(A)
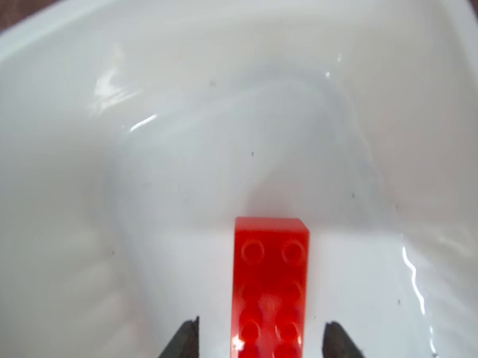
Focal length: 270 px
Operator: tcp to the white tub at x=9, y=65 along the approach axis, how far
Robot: Roughly 0.9 inches
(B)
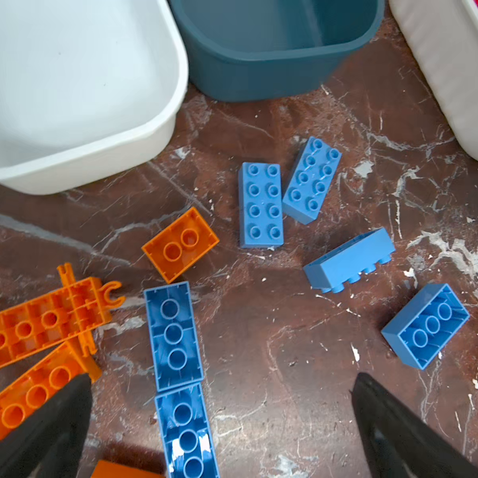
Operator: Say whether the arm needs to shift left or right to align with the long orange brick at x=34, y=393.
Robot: Left
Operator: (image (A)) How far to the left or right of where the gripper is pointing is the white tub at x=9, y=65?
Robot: Left: 2.7 inches
